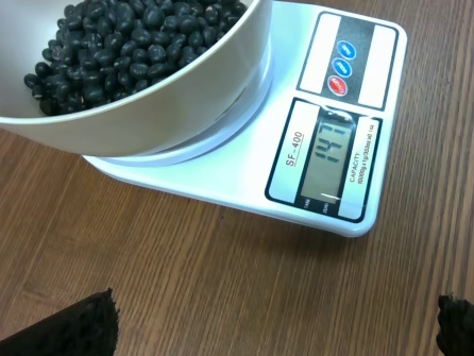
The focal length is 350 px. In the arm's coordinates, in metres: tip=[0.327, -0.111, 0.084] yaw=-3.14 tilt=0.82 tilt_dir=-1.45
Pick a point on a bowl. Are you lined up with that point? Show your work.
Bowl: at (0, 32)
Where the gripper would land if it went straight down: (307, 317)
Gap right in the picture ≈ -0.165 m
Gap up in the picture ≈ 0.147 m
Picture right, in the arm's axes = (cos(yaw), sin(yaw)) = (cos(-3.14), sin(-3.14)) = (-1.000, -0.002)
Picture up, in the arm's axes = (-sin(yaw), cos(yaw)) = (0.002, -1.000)
Move = gap right · picture right + gap up · picture up = -0.165 · (-1.000, -0.002) + 0.147 · (0.002, -1.000) = (0.165, -0.147) m
Target = tip + move = (0.327, -0.111) + (0.165, -0.147) = (0.492, -0.258) m
Distance to move = √(0.165² + (-0.147)²) = 0.221 m
Lined up (within 0.02 m)? 0.221 ≥ 0.02, so no
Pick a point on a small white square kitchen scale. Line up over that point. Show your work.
Small white square kitchen scale: at (286, 163)
Where the gripper would land if it went straight down: (307, 317)
Gap right in the picture ≈ -0.010 m
Gap up in the picture ≈ 0.083 m
Picture right, in the arm's axes = (cos(yaw), sin(yaw)) = (cos(-3.14), sin(-3.14)) = (-1.000, -0.002)
Picture up, in the arm's axes = (-sin(yaw), cos(yaw)) = (0.002, -1.000)
Move = gap right · picture right + gap up · picture up = -0.010 · (-1.000, -0.002) + 0.083 · (0.002, -1.000) = (0.010, -0.083) m
Target = tip + move = (0.327, -0.111) + (0.010, -0.083) = (0.337, -0.194) m
Distance to move = √(0.010² + (-0.083)²) = 0.084 m
Lined up before the move (within 0.02 m)? 0.084 ≥ 0.02, so no
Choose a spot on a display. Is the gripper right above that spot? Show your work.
Display: at (335, 132)
Where the gripper would land if it went straight down: (307, 317)
Gap right in the picture ≈ 0.019 m
Gap up in the picture ≈ 0.104 m
Picture right, in the arm's axes = (cos(yaw), sin(yaw)) = (cos(-3.14), sin(-3.14)) = (-1.000, -0.002)
Picture up, in the arm's axes = (-sin(yaw), cos(yaw)) = (0.002, -1.000)
Move = gap right · picture right + gap up · picture up = 0.019 · (-1.000, -0.002) + 0.104 · (0.002, -1.000) = (-0.019, -0.104) m
Target = tip + move = (0.327, -0.111) + (-0.019, -0.104) = (0.308, -0.215) m
Distance to move = √((-0.019)² + (-0.104)²) = 0.106 m
Lined up (within 0.02 m)? 0.106 ≥ 0.02, so no
